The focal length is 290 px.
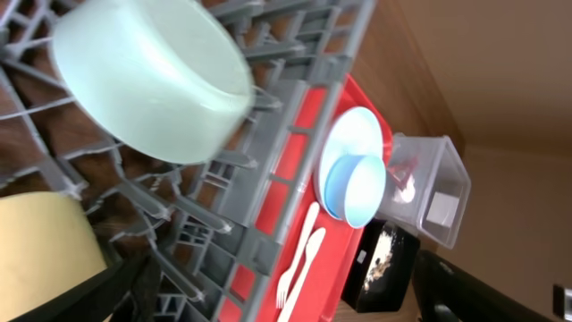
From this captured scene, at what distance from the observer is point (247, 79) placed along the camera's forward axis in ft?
0.667

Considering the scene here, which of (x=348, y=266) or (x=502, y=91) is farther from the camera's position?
(x=502, y=91)

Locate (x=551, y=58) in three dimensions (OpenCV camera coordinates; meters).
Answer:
(0.491, -0.191, 0.532)

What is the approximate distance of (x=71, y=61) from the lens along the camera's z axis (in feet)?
0.458

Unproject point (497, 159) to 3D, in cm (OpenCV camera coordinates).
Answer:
(70.3, -0.7, 95.7)

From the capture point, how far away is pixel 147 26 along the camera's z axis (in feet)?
0.457

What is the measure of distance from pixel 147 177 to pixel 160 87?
0.143 meters

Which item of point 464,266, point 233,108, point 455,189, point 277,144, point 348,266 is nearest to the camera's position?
point 233,108

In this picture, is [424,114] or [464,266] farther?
[464,266]

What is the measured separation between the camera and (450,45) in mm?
589

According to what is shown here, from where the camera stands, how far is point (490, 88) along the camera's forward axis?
67.8 cm

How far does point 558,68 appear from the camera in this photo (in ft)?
1.797

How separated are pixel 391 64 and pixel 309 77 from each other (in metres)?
0.320

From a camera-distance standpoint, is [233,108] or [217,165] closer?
[233,108]

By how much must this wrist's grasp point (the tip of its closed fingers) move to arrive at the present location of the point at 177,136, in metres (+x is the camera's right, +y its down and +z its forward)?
(-0.059, -0.048, 0.064)

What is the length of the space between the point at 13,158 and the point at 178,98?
14.2cm

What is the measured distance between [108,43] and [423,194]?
51.8 centimetres

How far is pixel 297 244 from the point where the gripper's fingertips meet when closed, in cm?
35.0

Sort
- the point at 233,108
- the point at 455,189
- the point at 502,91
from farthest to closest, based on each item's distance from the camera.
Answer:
the point at 455,189
the point at 502,91
the point at 233,108

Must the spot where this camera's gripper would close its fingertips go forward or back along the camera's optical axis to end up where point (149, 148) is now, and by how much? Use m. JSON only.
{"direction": "forward", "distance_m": 0.061}

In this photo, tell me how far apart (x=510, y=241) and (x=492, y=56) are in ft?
1.953

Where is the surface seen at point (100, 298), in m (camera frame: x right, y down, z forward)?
(-0.043, 0.032, 0.067)

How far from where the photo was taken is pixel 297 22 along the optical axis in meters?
0.334

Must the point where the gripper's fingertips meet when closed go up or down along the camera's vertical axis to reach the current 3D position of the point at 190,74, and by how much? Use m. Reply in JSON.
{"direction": "up", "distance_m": 0.079}

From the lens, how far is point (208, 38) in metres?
0.188

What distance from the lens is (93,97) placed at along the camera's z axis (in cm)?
14.1

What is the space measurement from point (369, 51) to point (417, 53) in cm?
20.3
